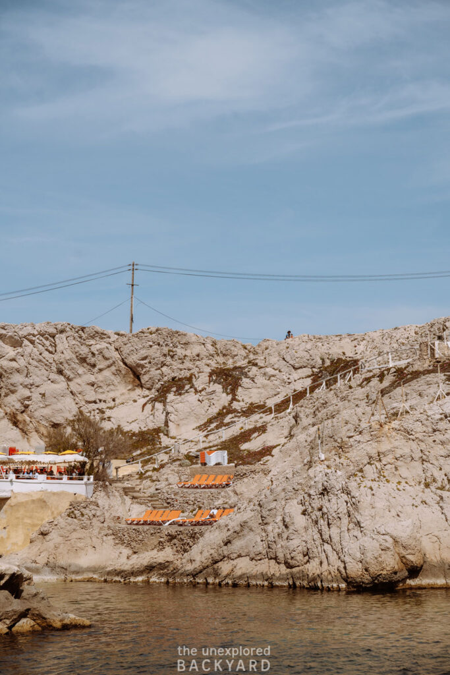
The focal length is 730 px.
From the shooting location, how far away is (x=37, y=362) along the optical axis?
75.1 metres

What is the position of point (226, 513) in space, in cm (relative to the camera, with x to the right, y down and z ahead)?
(8, 1022, 4231)

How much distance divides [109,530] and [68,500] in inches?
189

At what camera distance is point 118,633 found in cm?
2723

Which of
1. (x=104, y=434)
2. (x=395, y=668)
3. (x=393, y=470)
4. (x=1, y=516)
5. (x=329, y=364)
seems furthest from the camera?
(x=329, y=364)

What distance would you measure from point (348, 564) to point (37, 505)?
22.2m

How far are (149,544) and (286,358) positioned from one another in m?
36.6

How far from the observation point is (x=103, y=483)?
162 ft

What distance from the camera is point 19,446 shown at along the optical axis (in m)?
70.2

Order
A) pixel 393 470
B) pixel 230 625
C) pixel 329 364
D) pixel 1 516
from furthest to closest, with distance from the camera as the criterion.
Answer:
pixel 329 364, pixel 1 516, pixel 393 470, pixel 230 625

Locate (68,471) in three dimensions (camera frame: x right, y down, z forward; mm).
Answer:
(-11529, 9858, 53625)

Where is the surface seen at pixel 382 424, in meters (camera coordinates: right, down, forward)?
(8.48, 4.67, 39.28)

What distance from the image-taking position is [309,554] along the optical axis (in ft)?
116

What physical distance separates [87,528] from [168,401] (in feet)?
87.8

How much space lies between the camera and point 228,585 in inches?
1459

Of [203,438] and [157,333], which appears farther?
[157,333]

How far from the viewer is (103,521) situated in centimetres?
4550

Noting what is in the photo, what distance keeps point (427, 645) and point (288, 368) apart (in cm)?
5123

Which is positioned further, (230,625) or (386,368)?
(386,368)

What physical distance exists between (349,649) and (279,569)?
1240 cm

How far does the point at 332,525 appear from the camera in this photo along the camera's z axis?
3509 cm

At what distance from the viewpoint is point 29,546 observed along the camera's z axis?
45594mm
